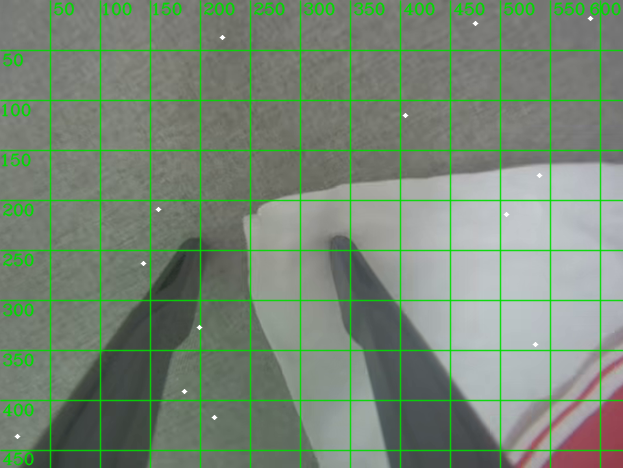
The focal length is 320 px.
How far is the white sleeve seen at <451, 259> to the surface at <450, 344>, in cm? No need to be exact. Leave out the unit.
3
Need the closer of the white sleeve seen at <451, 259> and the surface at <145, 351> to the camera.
surface at <145, 351>
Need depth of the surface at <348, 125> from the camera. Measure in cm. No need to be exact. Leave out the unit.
10
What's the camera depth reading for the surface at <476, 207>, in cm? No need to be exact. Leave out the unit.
10
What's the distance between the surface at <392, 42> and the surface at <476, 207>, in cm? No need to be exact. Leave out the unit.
6
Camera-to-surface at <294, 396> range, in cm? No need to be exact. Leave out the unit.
11
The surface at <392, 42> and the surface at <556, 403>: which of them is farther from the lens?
surface at <556, 403>
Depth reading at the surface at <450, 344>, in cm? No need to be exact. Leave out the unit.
11
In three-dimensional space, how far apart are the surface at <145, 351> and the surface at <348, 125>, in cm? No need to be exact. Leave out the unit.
8
